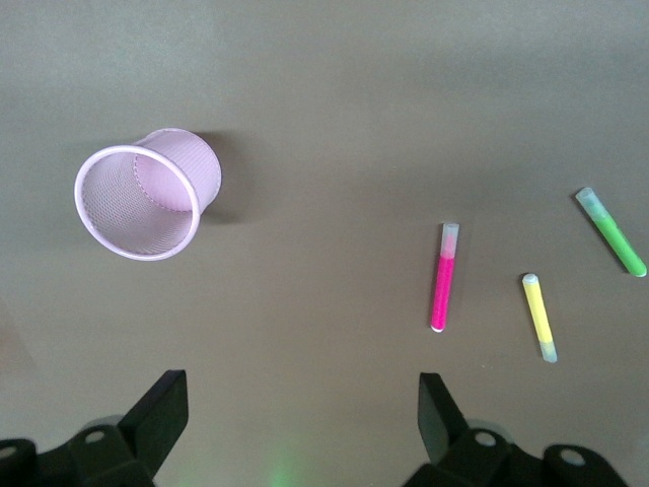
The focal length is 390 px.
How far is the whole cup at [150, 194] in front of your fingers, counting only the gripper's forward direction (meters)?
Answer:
0.224 m from the fingertips.
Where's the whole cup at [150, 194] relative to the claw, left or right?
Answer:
Left!
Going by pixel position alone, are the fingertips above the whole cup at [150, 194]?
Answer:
No.
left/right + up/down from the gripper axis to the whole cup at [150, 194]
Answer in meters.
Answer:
Go 0.162 m to the left and 0.095 m up.
